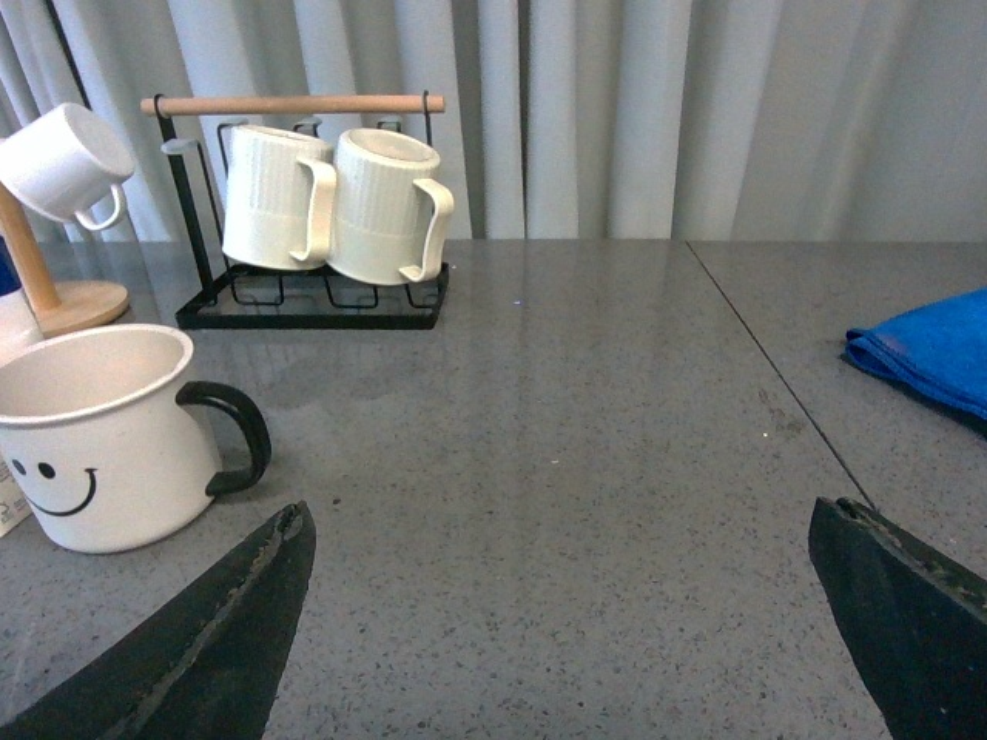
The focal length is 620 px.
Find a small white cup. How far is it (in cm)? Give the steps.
Location: (282, 176)
Opposite edges: (271, 267), (286, 131)
Size in pixels = √((286 - 271)² + (267 - 131)²) = 137 px
Physical size ≈ 10.3 cm
Distance = focal length · physical size / size in pixels = 620 · 10.3 / 137 = 46.6 cm
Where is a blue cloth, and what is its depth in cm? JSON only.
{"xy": [930, 347], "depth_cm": 43.7}
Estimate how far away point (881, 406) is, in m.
0.416
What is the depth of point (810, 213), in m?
0.762
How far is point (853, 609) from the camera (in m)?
0.089
